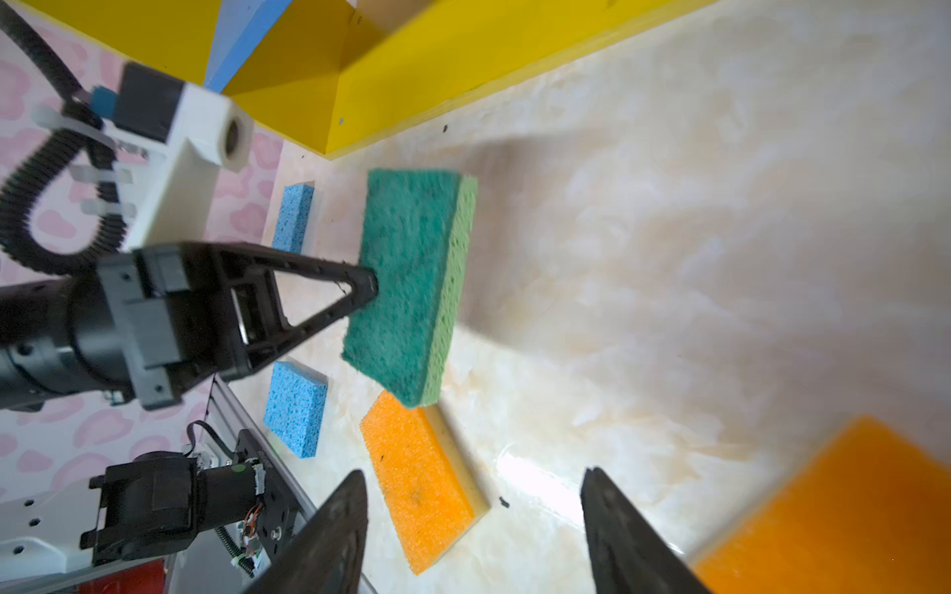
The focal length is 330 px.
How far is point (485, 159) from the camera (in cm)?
26.7
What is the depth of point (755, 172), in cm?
15.4
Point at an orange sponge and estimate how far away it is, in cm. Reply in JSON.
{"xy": [853, 528], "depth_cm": 10.8}
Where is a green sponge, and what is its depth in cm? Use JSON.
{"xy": [421, 205], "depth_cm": 17.1}
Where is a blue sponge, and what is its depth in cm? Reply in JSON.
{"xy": [298, 392], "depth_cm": 38.1}
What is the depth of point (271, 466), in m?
0.422
